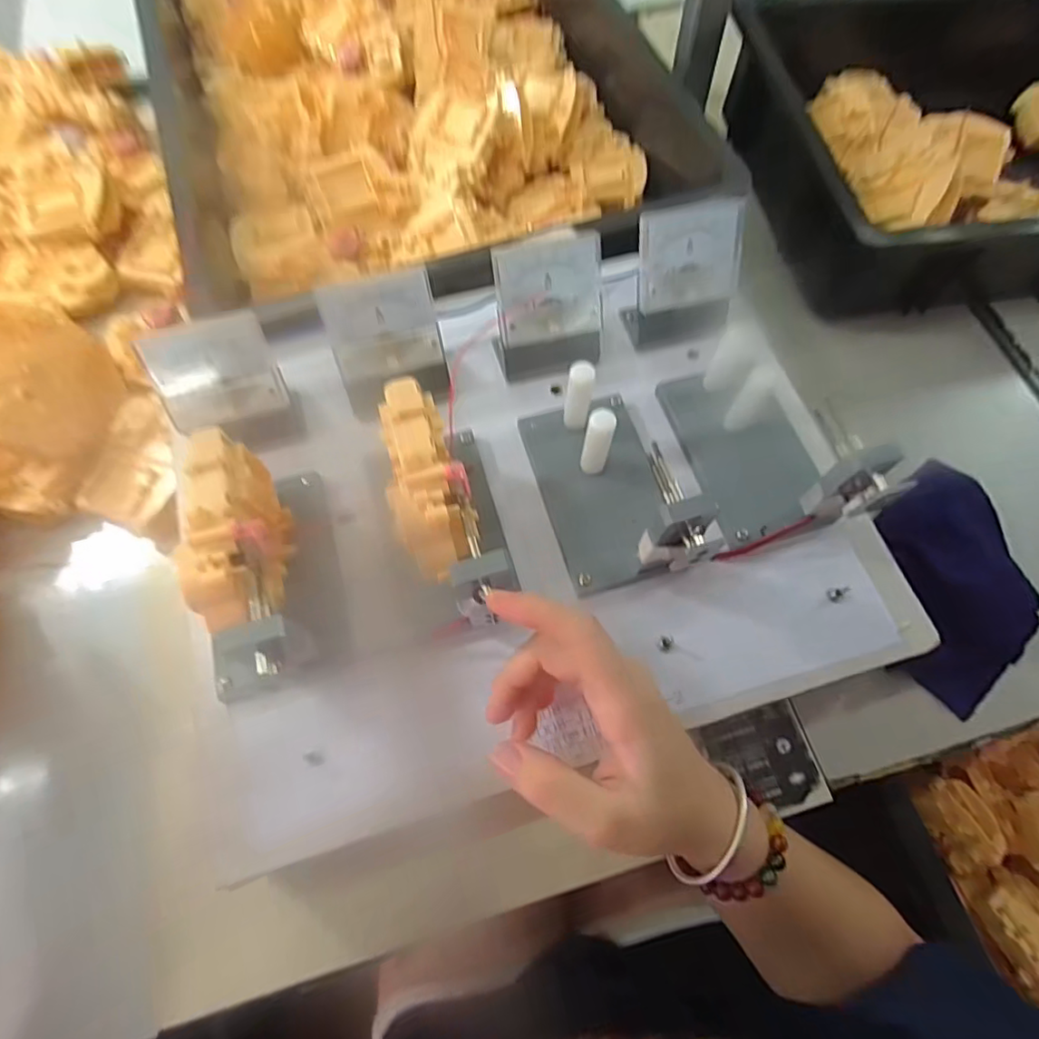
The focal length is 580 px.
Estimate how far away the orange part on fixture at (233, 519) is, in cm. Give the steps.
Edges: (222, 431), (212, 633)
Physical size ≈ 10.3 cm
Size in the image = √((222 − 212)² + (633 − 431)²) = 202 px
Distance from the camera = focal length × physical size / size in the image = 580 × 10.3 / 202 = 29.6 cm
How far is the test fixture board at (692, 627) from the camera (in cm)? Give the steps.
Edges: (206, 742), (938, 642)
Physical size ≈ 40.8 cm
Size in the image = √((938 − 206)² + (742 − 642)²) = 739 px
Distance from the camera = focal length × physical size / size in the image = 580 × 40.8 / 739 = 32.0 cm
